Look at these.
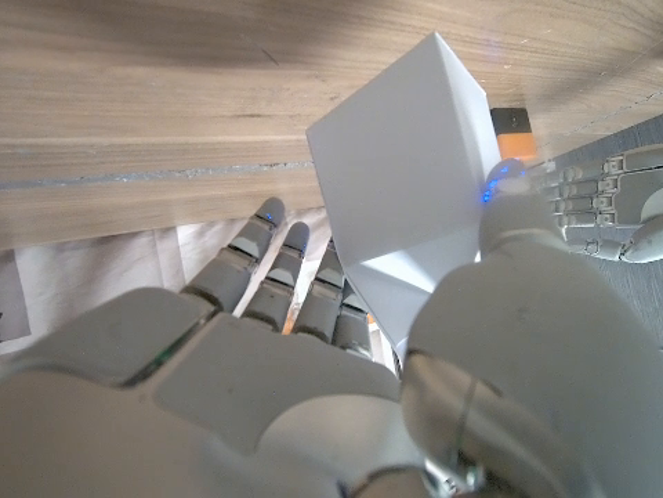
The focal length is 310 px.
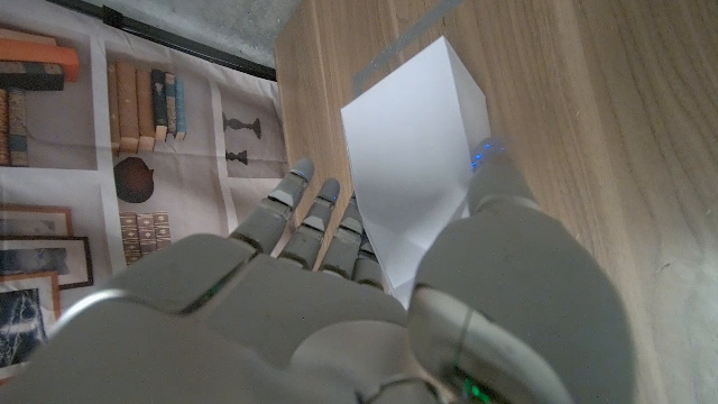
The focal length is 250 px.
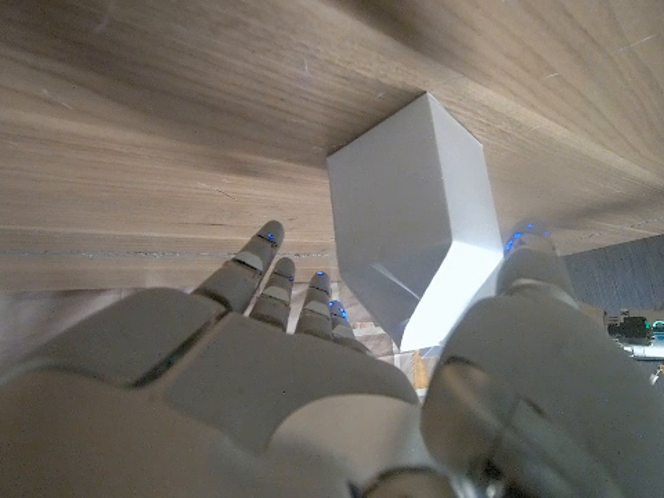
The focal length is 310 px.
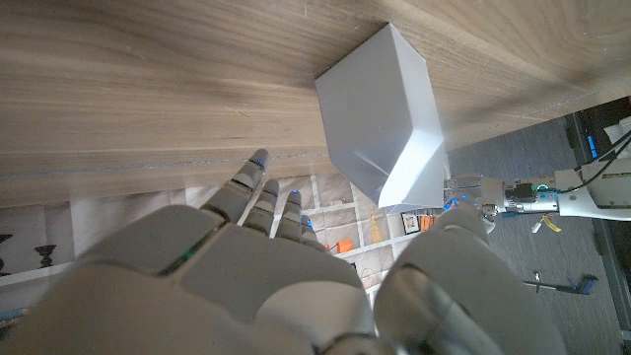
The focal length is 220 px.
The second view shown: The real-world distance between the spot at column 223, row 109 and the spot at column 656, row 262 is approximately 66 centimeters.
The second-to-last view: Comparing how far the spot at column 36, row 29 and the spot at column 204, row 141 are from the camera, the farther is the spot at column 204, row 141.
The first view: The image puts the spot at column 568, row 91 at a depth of 40 centimeters.
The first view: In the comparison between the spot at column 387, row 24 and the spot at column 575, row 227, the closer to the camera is the spot at column 387, row 24.
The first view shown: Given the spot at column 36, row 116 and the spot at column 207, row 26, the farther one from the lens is the spot at column 36, row 116.
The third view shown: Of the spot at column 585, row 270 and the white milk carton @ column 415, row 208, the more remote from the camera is the spot at column 585, row 270.
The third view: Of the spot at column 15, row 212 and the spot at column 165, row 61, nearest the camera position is the spot at column 165, row 61.
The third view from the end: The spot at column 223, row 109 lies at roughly 52 centimeters from the camera.
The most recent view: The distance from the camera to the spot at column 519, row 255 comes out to 179 centimeters.
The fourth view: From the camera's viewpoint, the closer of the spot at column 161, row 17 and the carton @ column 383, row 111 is the spot at column 161, row 17.
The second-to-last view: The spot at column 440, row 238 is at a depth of 14 centimeters.
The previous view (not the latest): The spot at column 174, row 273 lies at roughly 52 centimeters from the camera.
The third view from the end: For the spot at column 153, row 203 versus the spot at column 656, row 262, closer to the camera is the spot at column 656, row 262.
